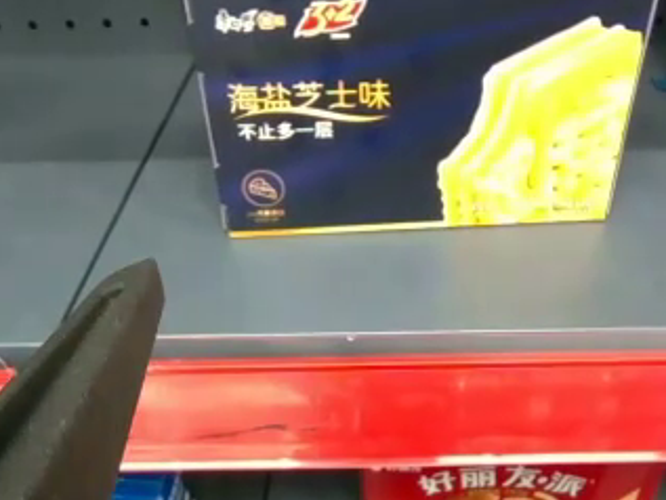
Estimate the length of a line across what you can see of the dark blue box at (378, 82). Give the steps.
Physical size: about 17.6 cm
Opposite edges: (202, 90), (639, 71)
Size in pixels = sqrt((639 - 202)^2 + (90 - 71)^2) = 437 px
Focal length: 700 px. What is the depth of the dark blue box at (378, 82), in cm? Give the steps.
Distance from the camera = focal length * physical size / size in pixels = 700 * 17.6 / 437 = 28.2 cm
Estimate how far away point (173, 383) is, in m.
0.241
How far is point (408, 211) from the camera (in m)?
0.295
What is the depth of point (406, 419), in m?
0.248
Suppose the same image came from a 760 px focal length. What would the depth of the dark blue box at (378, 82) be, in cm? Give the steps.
Distance from the camera = focal length * physical size / size in pixels = 760 * 17.6 / 437 = 30.6 cm
